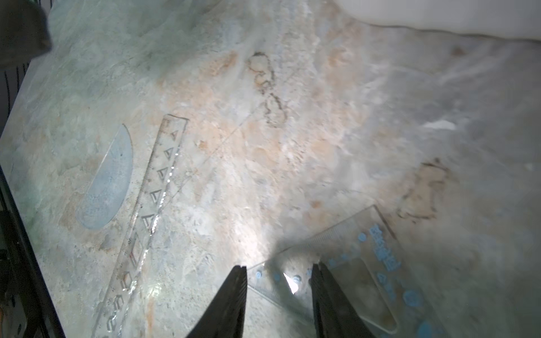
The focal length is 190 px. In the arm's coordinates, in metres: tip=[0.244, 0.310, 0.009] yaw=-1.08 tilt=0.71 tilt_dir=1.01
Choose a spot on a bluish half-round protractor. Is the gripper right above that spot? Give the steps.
Bluish half-round protractor: at (105, 181)
Going straight down, the gripper lands at: (282, 268)
Offset right in the image ~ -0.193 m
Offset up in the image ~ 0.048 m
Image right, in the arm's axes = (cos(yaw), sin(yaw)) = (cos(-1.08), sin(-1.08)) = (0.471, -0.882)
Image up, in the arm's axes = (-sin(yaw), cos(yaw)) = (0.882, 0.471)
Move = offset right * image right + offset up * image up = -0.193 * (0.471, -0.882) + 0.048 * (0.882, 0.471) = (-0.049, 0.193) m
New position = tip + move = (0.244, 0.310) + (-0.049, 0.193) = (0.195, 0.503) m
Length of the move = sqrt((-0.049)**2 + 0.193**2) = 0.199 m
Lined up (within 0.02 m)? 0.199 >= 0.02, so no
